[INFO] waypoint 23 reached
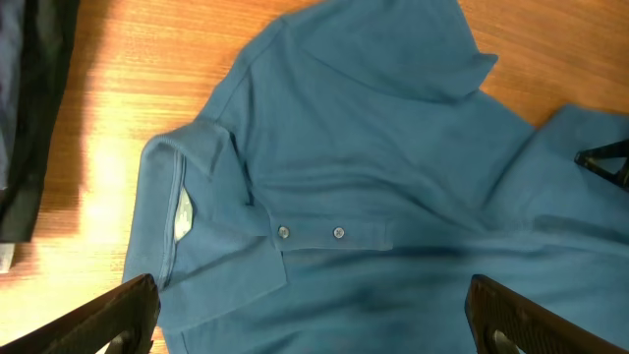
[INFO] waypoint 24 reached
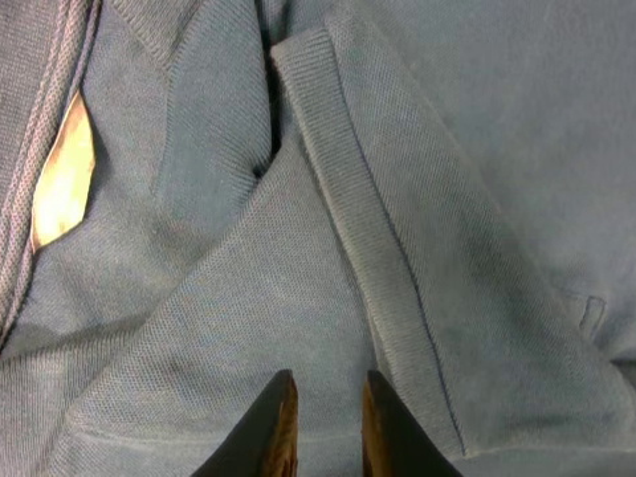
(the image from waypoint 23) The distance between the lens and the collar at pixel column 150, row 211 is 293 millimetres.
